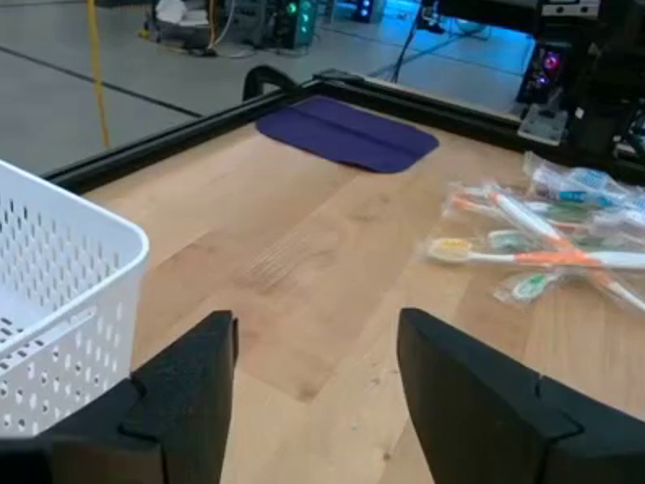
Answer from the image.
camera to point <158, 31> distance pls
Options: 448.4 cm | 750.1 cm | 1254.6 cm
448.4 cm
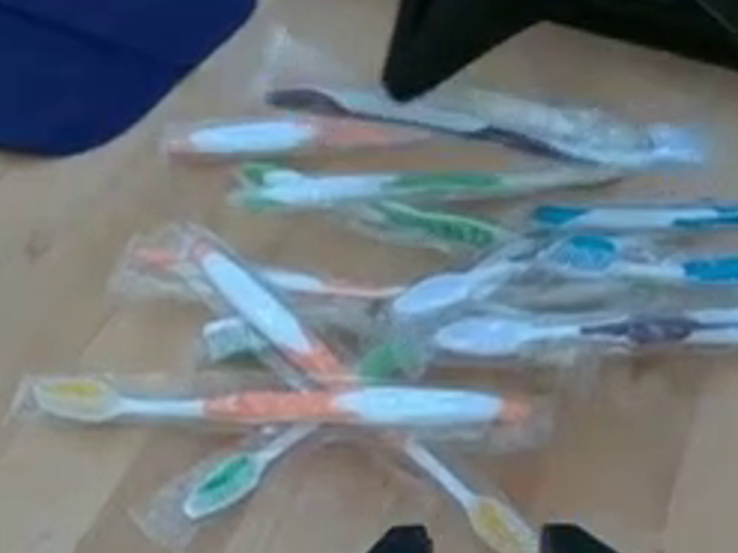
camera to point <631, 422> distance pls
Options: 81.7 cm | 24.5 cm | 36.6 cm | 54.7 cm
36.6 cm
